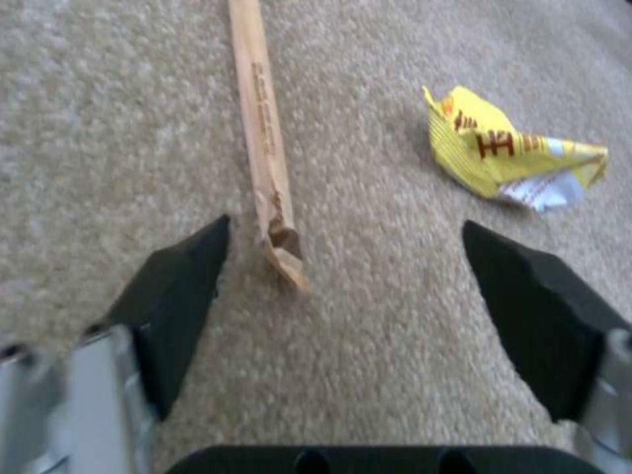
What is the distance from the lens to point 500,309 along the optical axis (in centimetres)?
10.6

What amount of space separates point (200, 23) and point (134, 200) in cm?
8.5

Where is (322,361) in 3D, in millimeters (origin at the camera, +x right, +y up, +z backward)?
(3, -38, -129)

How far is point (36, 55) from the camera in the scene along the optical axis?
125mm

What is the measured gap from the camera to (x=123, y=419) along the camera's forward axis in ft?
0.198

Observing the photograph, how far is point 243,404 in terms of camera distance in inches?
4.39

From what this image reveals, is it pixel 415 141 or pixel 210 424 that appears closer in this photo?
pixel 210 424

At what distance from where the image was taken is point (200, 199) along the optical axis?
0.433ft

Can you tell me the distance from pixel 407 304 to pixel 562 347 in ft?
0.251

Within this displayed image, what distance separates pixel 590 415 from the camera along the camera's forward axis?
7.2 cm

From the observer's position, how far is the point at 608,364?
70 millimetres

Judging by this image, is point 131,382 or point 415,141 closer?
point 131,382

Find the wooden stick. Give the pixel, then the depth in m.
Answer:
(264,141), 0.149 m

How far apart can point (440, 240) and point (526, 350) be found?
90mm

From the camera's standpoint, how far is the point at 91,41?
136 millimetres

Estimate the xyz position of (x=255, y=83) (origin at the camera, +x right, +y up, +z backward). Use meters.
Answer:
(-0.030, 0.056, -0.158)

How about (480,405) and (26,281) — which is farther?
(480,405)

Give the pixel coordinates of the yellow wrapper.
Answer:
(507, 155)

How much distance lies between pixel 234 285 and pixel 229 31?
0.108 m
